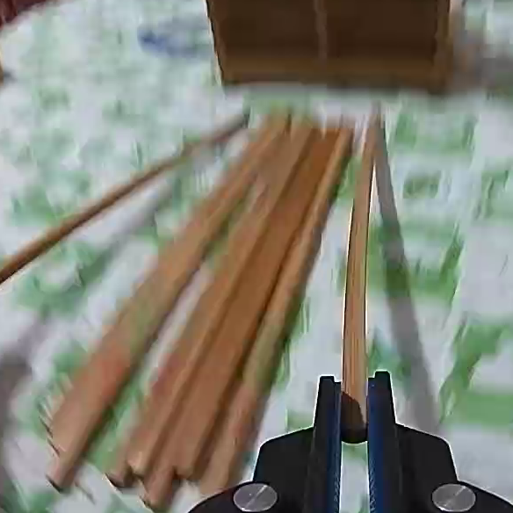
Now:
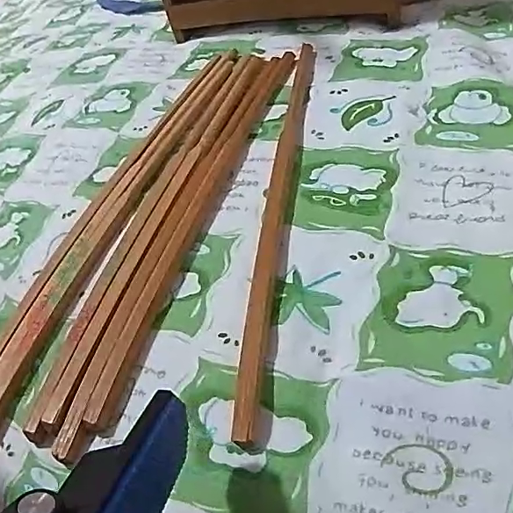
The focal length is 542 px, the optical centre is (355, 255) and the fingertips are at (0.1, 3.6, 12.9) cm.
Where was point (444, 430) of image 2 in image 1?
out of view
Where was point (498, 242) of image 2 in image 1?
out of view
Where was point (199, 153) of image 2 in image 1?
[269, 212]
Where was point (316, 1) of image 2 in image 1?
[369, 67]
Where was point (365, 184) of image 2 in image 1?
[432, 255]
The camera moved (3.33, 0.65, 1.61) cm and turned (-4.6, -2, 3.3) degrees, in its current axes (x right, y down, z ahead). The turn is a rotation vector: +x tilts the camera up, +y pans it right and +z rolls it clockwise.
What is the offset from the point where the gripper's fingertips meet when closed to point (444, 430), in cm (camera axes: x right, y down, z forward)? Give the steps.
Match in image 1: out of view, so can't triangulate
Depth by eye ~ 12.9 cm
Right of the camera ~ 2.2 cm
Down from the camera ~ 4.4 cm
Offset = (right, down, depth) - fingertips = (2.2, 4.4, 12.9) - (0.1, 3.6, 12.9) = (2.1, 0.8, 0.0) cm
Would closing now pinch that exact spot? maybe
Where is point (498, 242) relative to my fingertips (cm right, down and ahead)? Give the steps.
Match in image 1: out of view, so can't triangulate
Depth by eye ~ 16.6 cm
Right of the camera = (x - centre x) * depth / focal length = (498 - 355) * 16.6 / 542 = 4.4 cm
Down from the camera = (y - centre y) * depth / focal length = (242 - 255) * 16.6 / 542 = -0.4 cm
Offset = (right, down, depth) - fingertips = (4.4, -0.4, 16.6) - (0.1, 3.6, 12.9) = (4.3, -4.0, 3.7) cm
Would closing now pinch that exact spot? no
